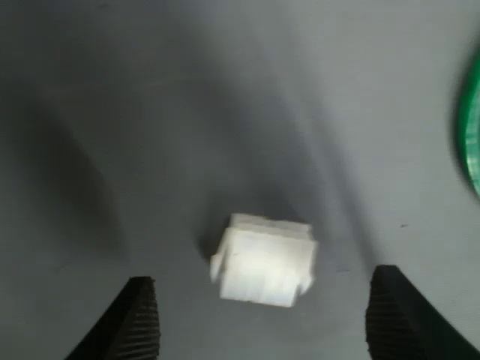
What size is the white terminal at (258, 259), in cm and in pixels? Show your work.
True size ≈ 2.9 cm
Edges: (216, 254), (312, 267)
Size in the image = √((312 - 216)² + (267 - 254)²) = 97 px
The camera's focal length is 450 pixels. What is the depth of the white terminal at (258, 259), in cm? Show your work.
Distance = focal length · true size / size in the image = 450 · 2.9 / 97 = 13.5 cm
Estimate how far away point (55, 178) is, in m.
0.129
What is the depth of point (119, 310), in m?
0.097
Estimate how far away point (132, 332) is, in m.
0.094
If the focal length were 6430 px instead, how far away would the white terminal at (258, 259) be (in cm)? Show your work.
Distance = focal length · true size / size in the image = 6430 · 2.9 / 97 = 192.2 cm
